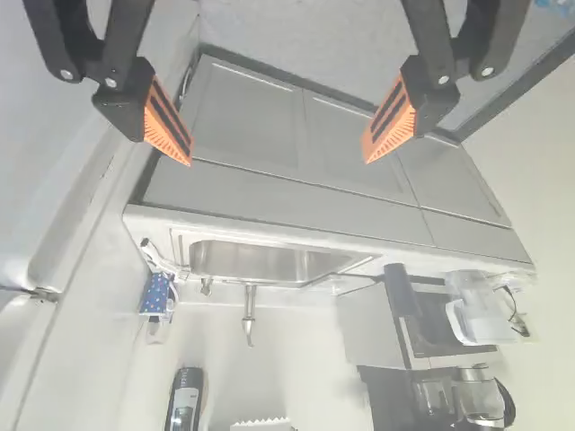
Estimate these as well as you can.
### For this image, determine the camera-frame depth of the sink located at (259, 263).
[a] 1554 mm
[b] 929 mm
[b] 929 mm

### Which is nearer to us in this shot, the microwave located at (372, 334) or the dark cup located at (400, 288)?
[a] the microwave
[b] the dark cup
[b] the dark cup

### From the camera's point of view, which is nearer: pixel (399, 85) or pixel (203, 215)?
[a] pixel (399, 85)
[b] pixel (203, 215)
[a] pixel (399, 85)

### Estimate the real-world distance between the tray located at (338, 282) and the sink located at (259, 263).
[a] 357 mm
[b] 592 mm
[a] 357 mm

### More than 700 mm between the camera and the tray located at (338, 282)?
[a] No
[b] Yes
[b] Yes

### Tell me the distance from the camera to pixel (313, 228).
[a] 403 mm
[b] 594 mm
[b] 594 mm

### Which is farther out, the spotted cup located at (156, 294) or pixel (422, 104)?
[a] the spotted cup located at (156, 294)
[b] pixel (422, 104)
[a] the spotted cup located at (156, 294)

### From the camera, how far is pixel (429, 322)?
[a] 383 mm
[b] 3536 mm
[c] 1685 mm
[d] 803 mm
[d] 803 mm

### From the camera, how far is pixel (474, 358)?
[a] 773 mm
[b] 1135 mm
[a] 773 mm

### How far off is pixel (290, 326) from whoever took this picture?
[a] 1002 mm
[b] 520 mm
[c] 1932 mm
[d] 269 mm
[a] 1002 mm

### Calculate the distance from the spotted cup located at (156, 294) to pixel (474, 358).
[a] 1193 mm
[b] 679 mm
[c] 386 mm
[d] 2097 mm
[a] 1193 mm

